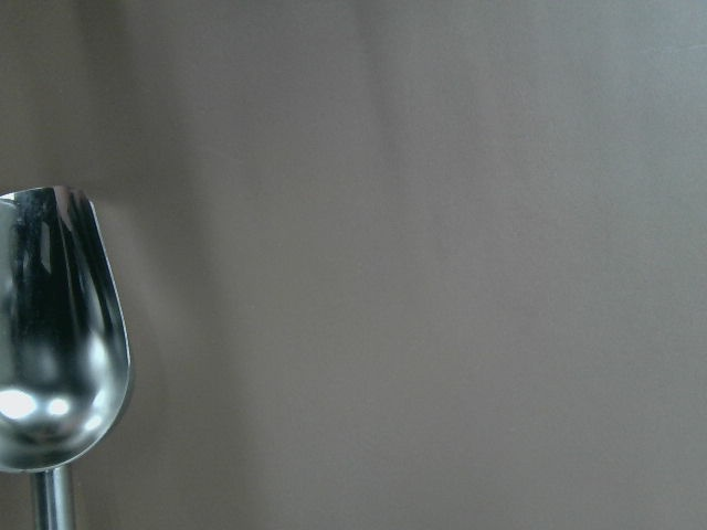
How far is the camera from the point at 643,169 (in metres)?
0.304

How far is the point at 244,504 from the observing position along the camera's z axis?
31.2 cm

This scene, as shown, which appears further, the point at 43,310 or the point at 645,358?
the point at 645,358

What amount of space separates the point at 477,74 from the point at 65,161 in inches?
9.46

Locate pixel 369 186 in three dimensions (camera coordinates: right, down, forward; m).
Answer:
(0.009, -0.045, 0.298)

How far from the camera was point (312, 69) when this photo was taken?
29.0 cm

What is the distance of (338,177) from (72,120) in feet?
0.501

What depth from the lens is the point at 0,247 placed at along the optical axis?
270 mm

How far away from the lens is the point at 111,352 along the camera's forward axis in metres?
0.274

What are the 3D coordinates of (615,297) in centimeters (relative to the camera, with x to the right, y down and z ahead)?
(15.9, 2.1, 31.1)

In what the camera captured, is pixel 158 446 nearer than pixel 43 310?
No

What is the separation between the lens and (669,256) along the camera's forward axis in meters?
0.310

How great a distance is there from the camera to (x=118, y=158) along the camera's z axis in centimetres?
29.0

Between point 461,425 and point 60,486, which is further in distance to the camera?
point 461,425

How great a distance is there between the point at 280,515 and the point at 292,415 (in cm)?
6.3

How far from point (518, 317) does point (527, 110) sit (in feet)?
0.401

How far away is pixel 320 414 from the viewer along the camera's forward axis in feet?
1.014

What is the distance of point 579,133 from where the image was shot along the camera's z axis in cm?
30.0

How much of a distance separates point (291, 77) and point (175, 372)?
185mm

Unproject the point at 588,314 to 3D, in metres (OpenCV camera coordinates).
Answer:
(0.142, 0.031, 0.311)

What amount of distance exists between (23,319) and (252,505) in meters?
0.168
